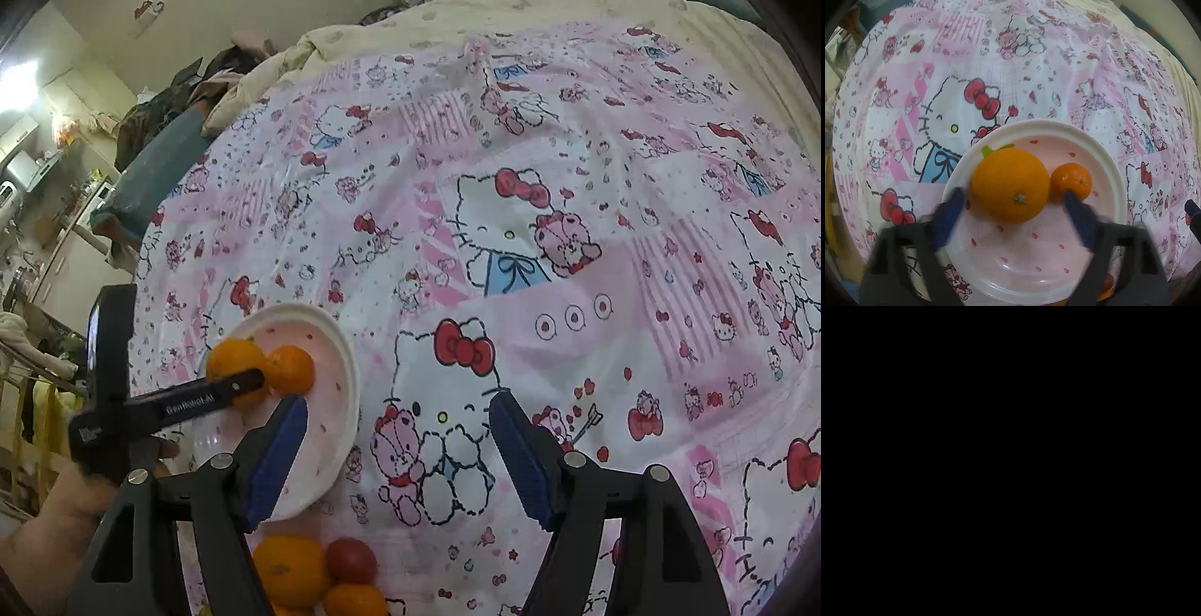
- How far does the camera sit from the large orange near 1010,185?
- 9.4 cm
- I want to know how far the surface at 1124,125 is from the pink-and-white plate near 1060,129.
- 12.9 cm
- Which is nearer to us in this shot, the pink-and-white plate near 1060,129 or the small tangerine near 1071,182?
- the small tangerine
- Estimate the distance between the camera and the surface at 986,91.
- 16.1 cm
